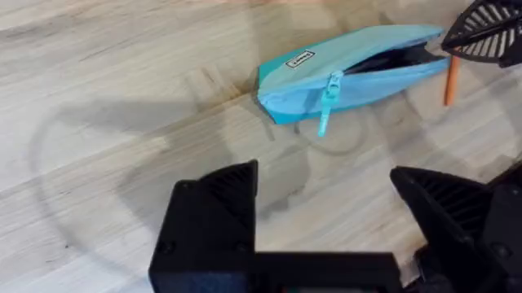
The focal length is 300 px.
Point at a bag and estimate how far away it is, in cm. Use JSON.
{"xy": [343, 72], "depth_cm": 29.7}
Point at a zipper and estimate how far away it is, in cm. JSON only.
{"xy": [330, 94], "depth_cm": 29.9}
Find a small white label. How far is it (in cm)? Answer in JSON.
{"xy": [296, 61], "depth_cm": 33.0}
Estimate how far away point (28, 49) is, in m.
0.286
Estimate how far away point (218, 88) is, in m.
0.348
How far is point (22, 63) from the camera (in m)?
0.285
